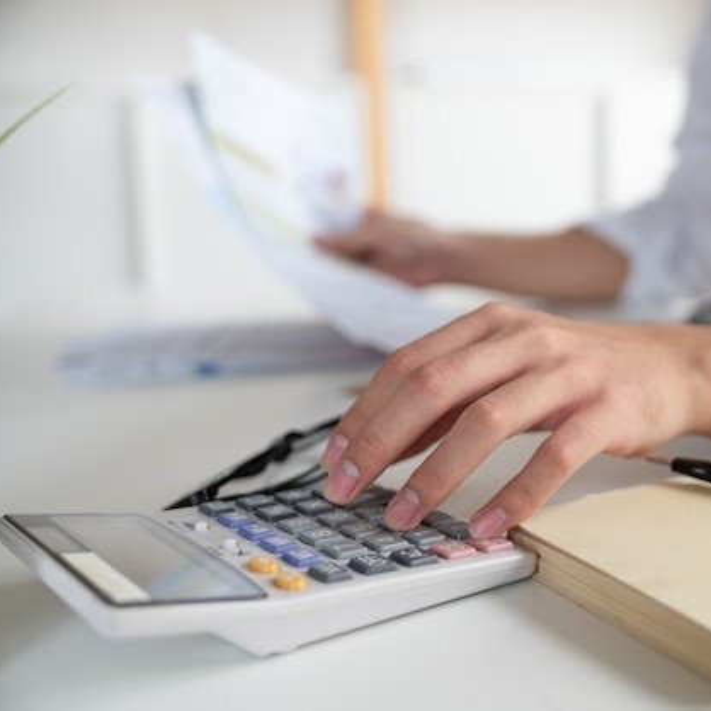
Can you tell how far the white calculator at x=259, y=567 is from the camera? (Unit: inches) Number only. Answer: 19.3
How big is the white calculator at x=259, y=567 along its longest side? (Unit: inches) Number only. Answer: 6.7
